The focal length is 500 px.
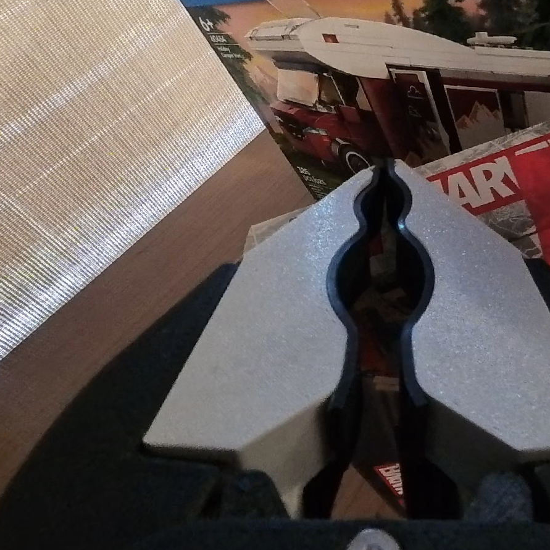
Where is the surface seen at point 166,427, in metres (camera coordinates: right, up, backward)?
(-0.013, -0.020, -0.075)

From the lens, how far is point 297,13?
0.770 feet

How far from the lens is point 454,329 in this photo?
0.079 meters

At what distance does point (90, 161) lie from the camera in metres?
0.467

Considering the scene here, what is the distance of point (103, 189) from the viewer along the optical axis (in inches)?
18.93

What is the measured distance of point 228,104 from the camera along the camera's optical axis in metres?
0.517

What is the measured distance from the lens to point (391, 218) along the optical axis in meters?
0.123

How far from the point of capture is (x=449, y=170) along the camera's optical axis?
0.444 ft

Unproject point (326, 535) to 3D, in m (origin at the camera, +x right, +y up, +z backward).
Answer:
(0.006, -0.027, -0.056)

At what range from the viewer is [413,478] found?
190 millimetres

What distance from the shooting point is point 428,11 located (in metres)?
0.178
